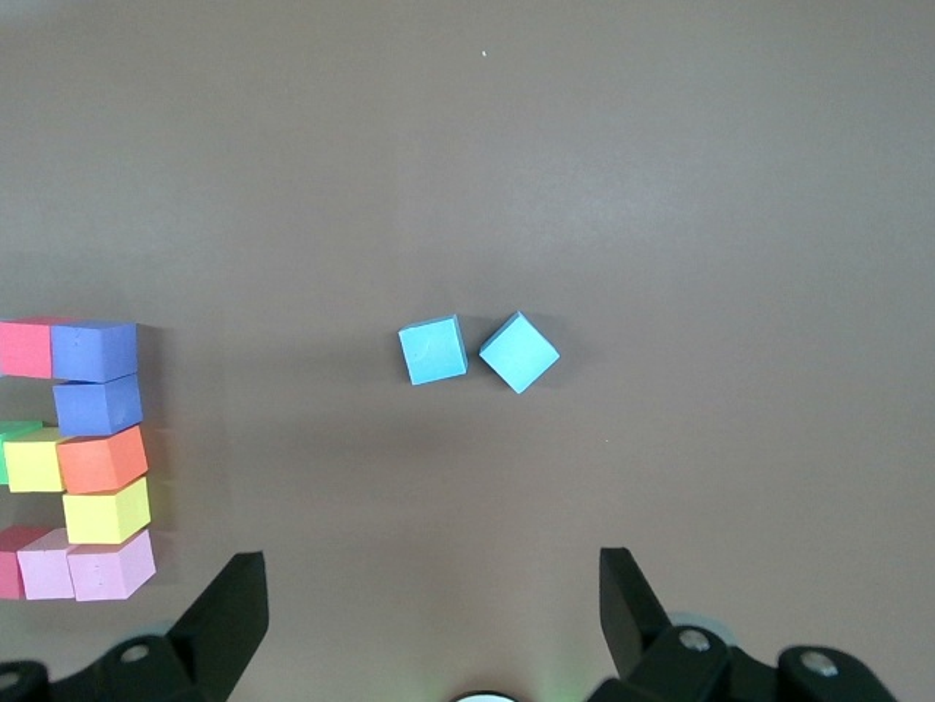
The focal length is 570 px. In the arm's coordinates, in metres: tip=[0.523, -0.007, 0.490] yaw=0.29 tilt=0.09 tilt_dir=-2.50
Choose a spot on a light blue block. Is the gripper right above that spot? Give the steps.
Light blue block: pixel (517, 351)
Going straight down, the gripper lands at: (490, 349)
Offset right in the picture ≈ 0.030 m
Offset up in the picture ≈ -0.003 m
Picture right, in the arm's axes = (cos(yaw), sin(yaw)) = (cos(0.29), sin(0.29)) = (0.958, 0.286)
Picture up, in the arm's axes = (-sin(yaw), cos(yaw)) = (-0.286, 0.958)
Move = offset right × picture right + offset up × picture up = 0.030 × (0.958, 0.286) + (-0.003) × (-0.286, 0.958) = (0.030, 0.006) m
Target = tip + move = (0.523, -0.007) + (0.030, 0.006) = (0.553, -0.001) m
Distance to move = √(0.030² + 0.006²) = 0.031 m
Lined up (within 0.02 m)? 0.031 ≥ 0.02, so no
